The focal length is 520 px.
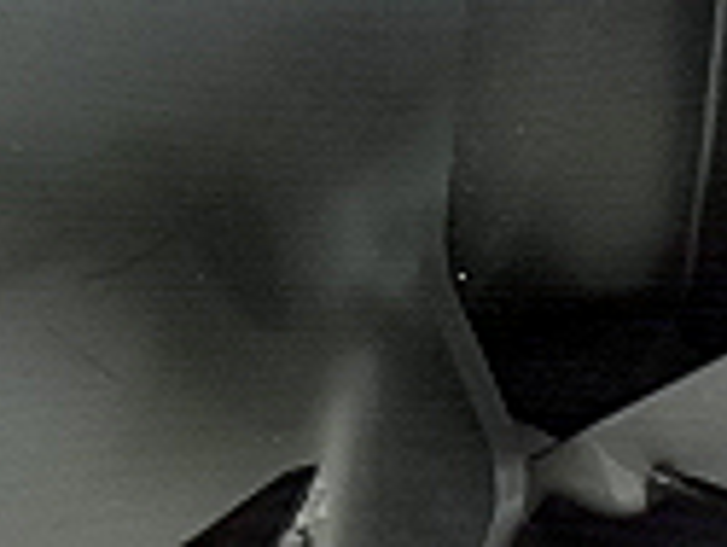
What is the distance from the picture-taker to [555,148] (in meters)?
0.22

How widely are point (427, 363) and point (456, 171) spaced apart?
0.263ft

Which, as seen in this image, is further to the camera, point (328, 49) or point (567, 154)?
point (567, 154)

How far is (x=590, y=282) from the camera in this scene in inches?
9.63

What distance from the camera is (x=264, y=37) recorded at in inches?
4.78

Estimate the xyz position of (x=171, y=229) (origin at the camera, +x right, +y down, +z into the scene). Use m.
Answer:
(-0.046, -0.010, 0.126)

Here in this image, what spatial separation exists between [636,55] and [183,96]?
0.20 metres

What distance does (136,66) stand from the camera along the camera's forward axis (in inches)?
4.39

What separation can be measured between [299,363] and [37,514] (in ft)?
0.24

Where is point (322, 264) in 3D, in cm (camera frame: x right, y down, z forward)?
(-1.1, -0.2, 14.5)

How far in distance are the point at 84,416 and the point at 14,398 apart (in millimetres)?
15

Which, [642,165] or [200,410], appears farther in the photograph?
[642,165]

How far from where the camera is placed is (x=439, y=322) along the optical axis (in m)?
0.15

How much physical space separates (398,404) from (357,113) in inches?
3.31

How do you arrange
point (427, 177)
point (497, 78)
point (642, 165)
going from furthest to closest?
point (642, 165) → point (497, 78) → point (427, 177)

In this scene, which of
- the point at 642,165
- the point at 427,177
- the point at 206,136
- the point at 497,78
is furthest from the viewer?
the point at 642,165

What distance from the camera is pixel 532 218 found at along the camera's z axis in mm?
220

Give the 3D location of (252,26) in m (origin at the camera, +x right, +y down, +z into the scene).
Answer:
(-0.025, -0.056, 0.119)

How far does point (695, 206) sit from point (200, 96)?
25.1 cm

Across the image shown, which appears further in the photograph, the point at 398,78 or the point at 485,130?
the point at 485,130

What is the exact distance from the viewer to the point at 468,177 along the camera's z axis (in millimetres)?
200

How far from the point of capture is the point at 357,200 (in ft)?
0.47

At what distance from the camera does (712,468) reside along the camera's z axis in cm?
12.8
